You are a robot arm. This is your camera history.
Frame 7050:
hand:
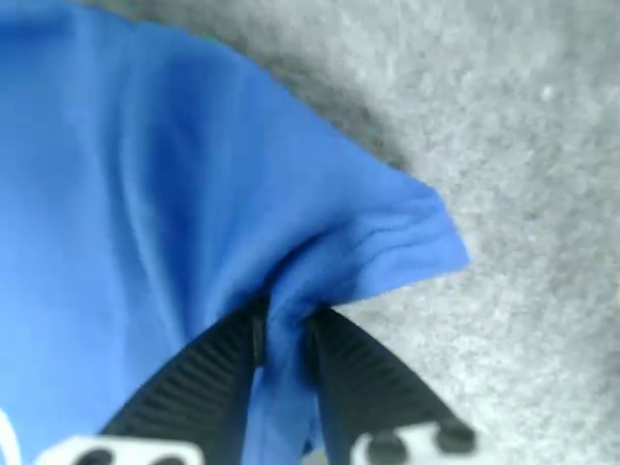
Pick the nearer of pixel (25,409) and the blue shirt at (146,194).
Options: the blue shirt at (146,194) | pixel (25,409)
the blue shirt at (146,194)
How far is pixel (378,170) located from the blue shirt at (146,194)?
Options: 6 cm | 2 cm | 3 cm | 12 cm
6 cm
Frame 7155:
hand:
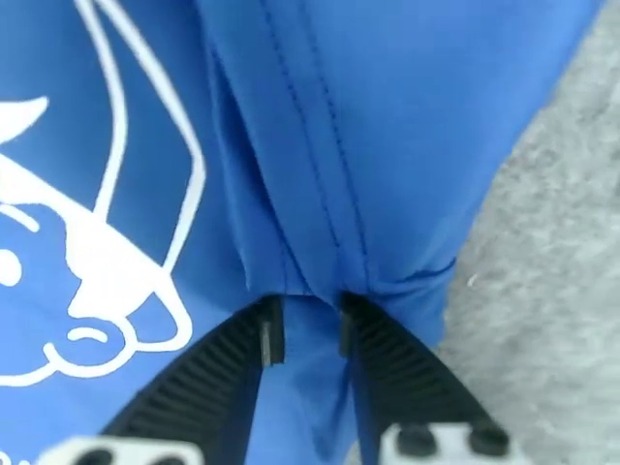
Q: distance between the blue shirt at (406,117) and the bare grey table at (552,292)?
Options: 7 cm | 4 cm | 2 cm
7 cm
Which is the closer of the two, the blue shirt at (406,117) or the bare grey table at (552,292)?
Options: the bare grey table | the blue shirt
the blue shirt
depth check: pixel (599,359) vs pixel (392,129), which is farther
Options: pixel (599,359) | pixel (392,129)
pixel (599,359)
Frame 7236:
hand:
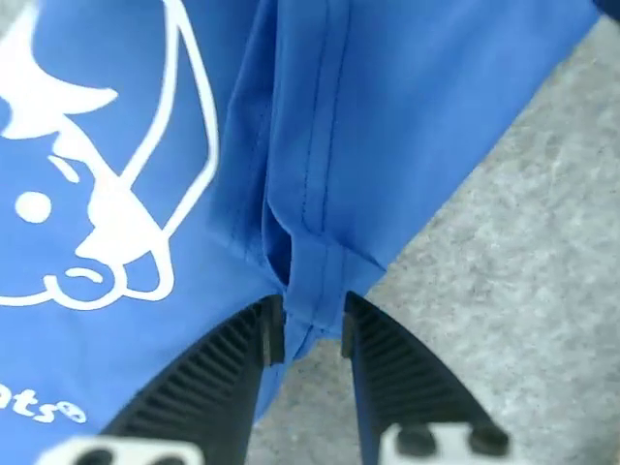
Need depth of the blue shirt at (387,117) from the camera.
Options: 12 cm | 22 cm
12 cm
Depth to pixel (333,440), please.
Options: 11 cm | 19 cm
19 cm
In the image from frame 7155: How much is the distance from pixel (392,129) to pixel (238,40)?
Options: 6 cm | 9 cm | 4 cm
4 cm
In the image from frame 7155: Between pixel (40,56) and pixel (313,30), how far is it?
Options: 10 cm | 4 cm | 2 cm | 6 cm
6 cm
